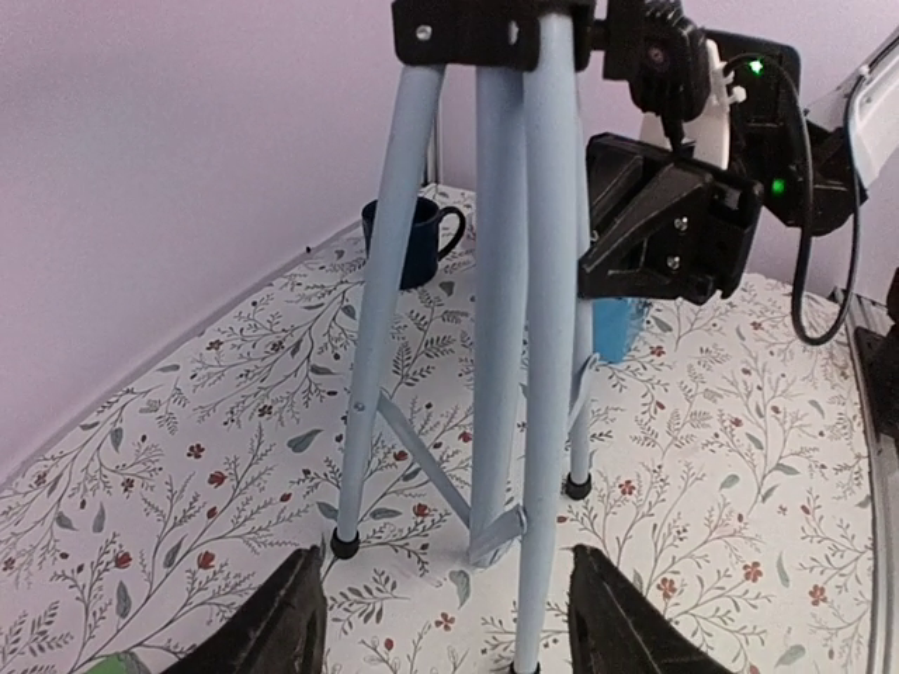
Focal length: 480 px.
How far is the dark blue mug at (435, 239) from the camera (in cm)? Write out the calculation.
Real size ≈ 9.2 cm
Endpoints: (426, 283), (442, 208)
Size in pixels = √((442 - 426)² + (283 - 208)²) = 77 px
Distance = focal length × real size / size in pixels = 480 × 9.2 / 77 = 57.4 cm
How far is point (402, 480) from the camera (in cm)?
35.5
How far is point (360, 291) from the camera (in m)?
0.556
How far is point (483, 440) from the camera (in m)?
0.197
